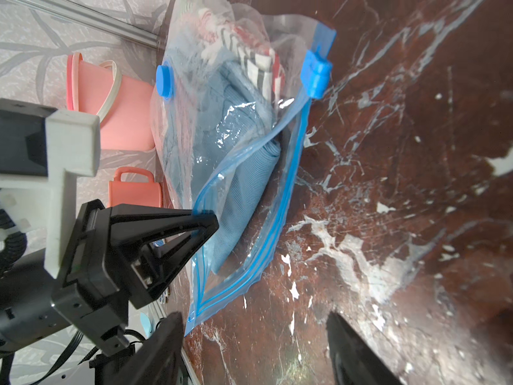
What's the distance from my viewpoint to the round blue valve cap at pixel [163, 82], in centimeters? Around 27.8 centimetres
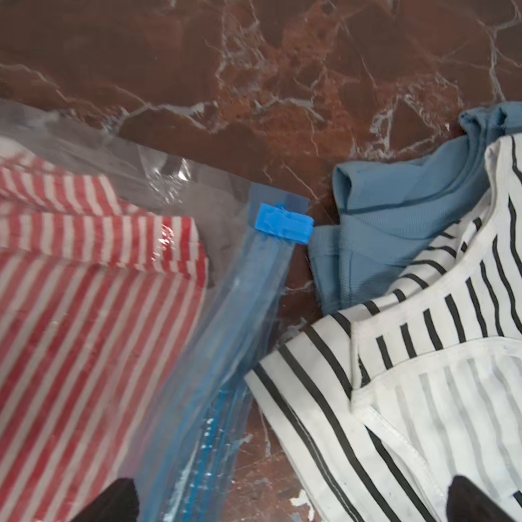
What's the distance from my viewpoint to the blue garment at pixel [379, 210], in centimeters? Around 22.5 centimetres
